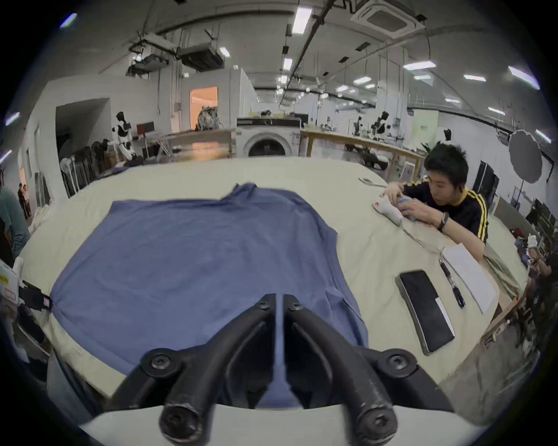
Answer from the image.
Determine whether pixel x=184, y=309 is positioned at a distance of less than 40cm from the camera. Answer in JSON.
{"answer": true}
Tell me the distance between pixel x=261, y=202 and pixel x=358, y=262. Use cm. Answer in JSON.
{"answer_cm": 27.6}
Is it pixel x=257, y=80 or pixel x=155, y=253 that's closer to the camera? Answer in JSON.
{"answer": "pixel x=155, y=253"}
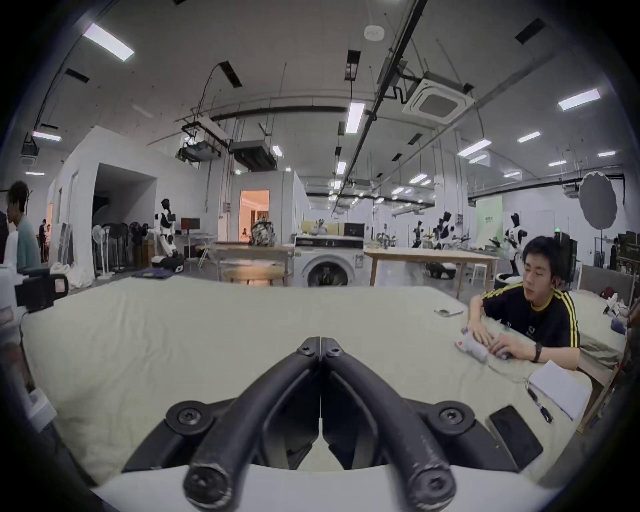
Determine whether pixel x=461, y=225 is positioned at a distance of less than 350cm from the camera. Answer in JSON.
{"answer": false}
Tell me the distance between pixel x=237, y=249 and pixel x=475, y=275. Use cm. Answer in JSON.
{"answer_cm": 471.0}
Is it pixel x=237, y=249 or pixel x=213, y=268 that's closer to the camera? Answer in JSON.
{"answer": "pixel x=237, y=249"}
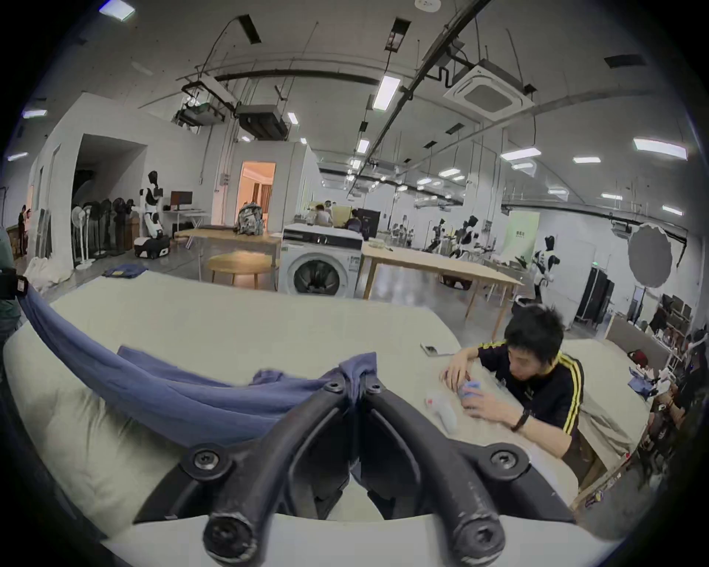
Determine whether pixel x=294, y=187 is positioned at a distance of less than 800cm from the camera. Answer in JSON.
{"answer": true}
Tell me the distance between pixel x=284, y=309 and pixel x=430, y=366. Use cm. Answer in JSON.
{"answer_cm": 62.5}
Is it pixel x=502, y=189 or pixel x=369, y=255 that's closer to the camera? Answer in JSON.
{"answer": "pixel x=369, y=255"}
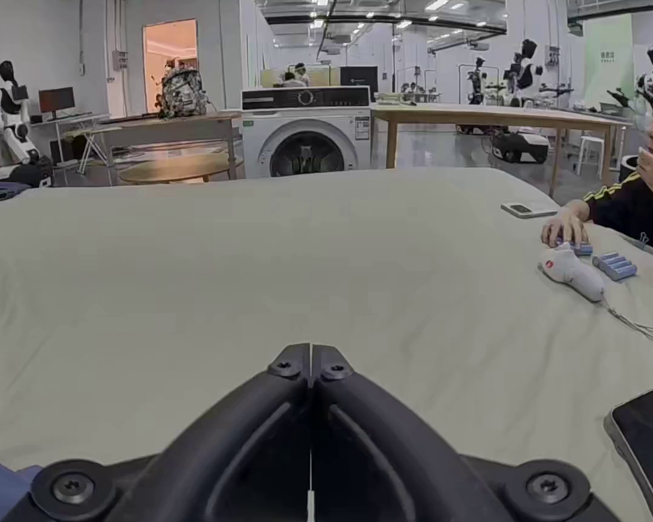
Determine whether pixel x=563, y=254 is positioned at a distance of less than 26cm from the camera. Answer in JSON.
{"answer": false}
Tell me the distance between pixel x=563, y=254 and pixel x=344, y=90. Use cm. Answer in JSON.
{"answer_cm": 122.0}
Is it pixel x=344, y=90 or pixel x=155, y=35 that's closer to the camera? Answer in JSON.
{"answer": "pixel x=344, y=90"}
